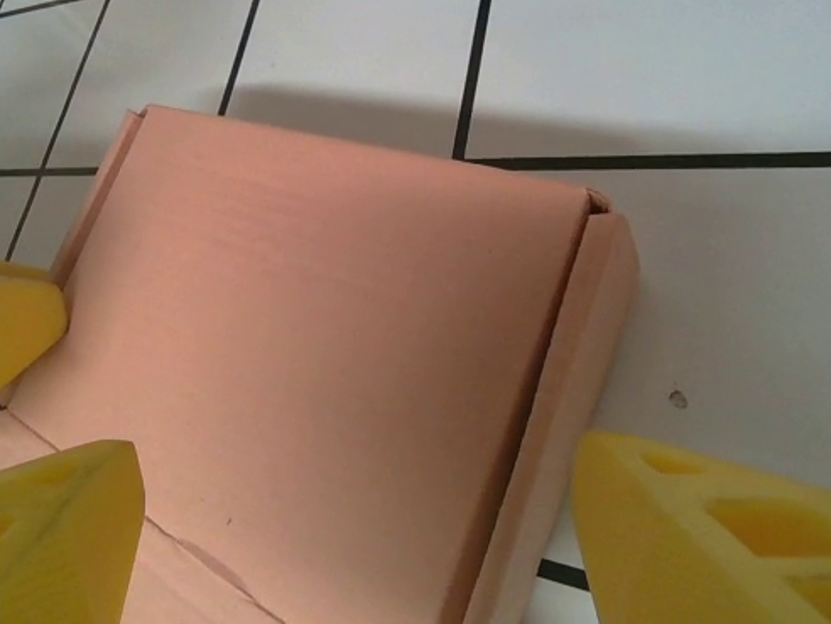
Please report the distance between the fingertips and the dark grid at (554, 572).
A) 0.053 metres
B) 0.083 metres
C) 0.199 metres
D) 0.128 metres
B

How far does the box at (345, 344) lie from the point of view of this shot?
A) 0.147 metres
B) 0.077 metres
A

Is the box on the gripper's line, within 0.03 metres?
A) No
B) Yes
B

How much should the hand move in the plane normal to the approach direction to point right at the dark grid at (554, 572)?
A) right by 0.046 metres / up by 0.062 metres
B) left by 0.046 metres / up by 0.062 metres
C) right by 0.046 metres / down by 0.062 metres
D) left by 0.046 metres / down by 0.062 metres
C

